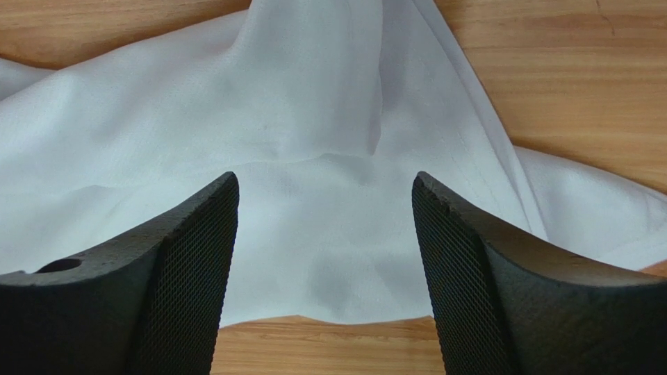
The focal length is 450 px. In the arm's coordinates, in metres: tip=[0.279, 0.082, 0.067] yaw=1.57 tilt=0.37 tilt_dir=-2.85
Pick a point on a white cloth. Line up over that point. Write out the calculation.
White cloth: at (311, 92)
Spot straight below the gripper: (337, 126)
Gap right in the picture ≈ -0.010 m
Gap up in the picture ≈ 0.014 m
Picture right, in the arm's axes = (cos(yaw), sin(yaw)) = (cos(1.57), sin(1.57)) = (0.001, 1.000)
Picture up, in the arm's axes = (-sin(yaw), cos(yaw)) = (-1.000, 0.001)
Move = gap right · picture right + gap up · picture up = -0.010 · (0.001, 1.000) + 0.014 · (-1.000, 0.001) = (-0.014, -0.010) m
Target = tip + move = (0.279, 0.082) + (-0.014, -0.010) = (0.265, 0.072) m
Length of the move = √((-0.014)² + (-0.010)²) = 0.017 m
Lined up before moving (within 0.02 m)? 0.017 < 0.02, so yes
